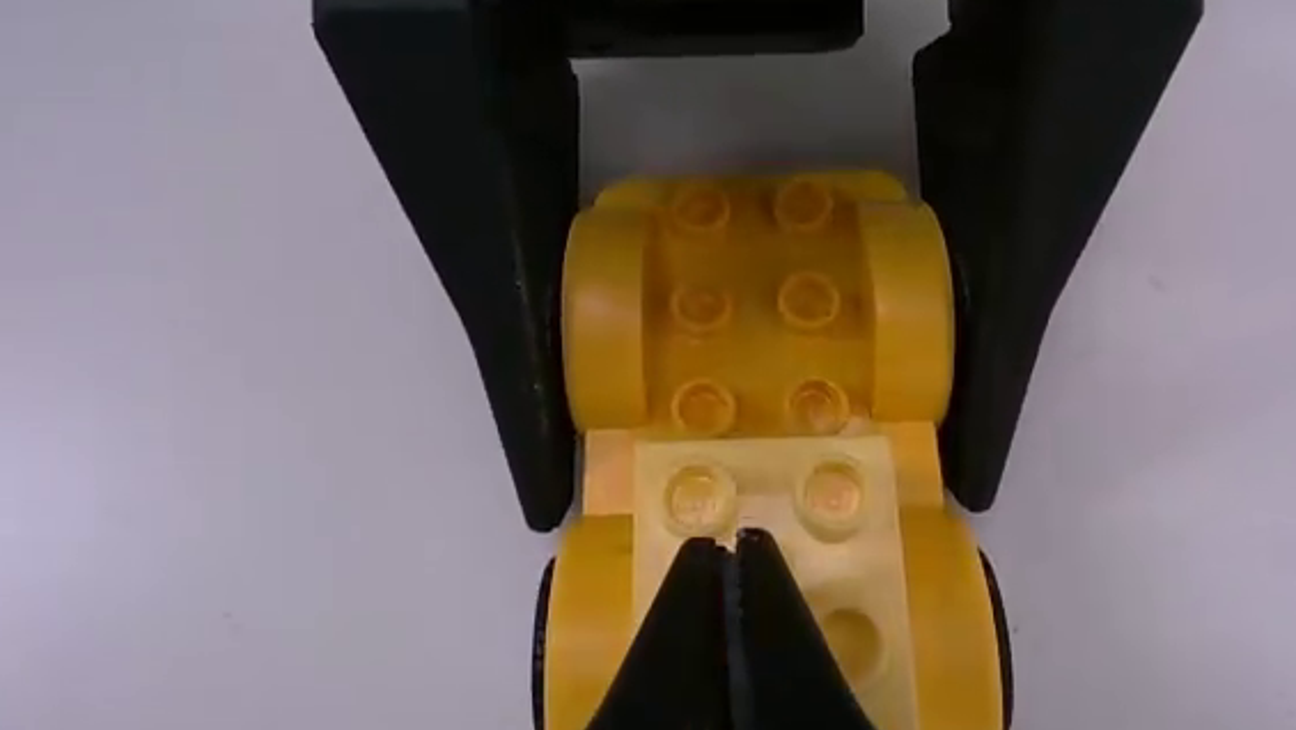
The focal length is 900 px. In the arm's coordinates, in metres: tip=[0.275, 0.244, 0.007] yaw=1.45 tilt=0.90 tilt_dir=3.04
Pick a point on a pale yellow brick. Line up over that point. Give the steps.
Pale yellow brick: pixel (879, 499)
Spot straight below the gripper: (734, 616)
Gap right in the image: about 0.019 m
Gap up in the image: about 0.011 m
Image right, in the arm's axes = (cos(yaw), sin(yaw)) = (cos(1.45), sin(1.45)) = (0.121, 0.993)
Image up, in the arm's axes = (-sin(yaw), cos(yaw)) = (-0.993, 0.121)
Move = gap right * image right + gap up * image up = 0.019 * (0.121, 0.993) + 0.011 * (-0.993, 0.121) = (-0.009, 0.020) m
Goal = tip + move = (0.275, 0.244) + (-0.009, 0.020) = (0.266, 0.264) m
Distance to move = sqrt((-0.009)^2 + 0.020^2) = 0.022 m
Lined up already (within 0.02 m)? 0.022 >= 0.02, so no
